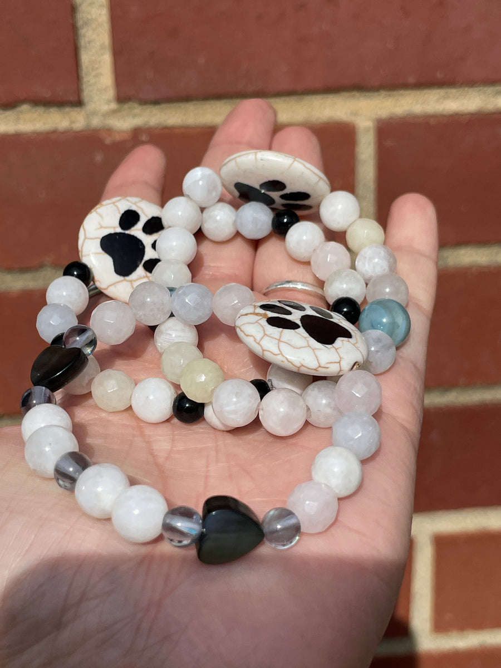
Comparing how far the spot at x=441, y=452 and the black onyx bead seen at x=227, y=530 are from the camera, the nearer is the black onyx bead seen at x=227, y=530.
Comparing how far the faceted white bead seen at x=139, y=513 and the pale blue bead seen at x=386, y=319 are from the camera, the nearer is the faceted white bead.
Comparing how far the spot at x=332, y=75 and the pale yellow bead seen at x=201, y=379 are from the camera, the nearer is the pale yellow bead seen at x=201, y=379.
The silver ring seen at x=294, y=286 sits 20.8 cm from the camera.
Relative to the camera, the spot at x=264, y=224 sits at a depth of 21.7 cm.
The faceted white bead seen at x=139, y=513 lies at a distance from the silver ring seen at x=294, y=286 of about 7.0 cm.
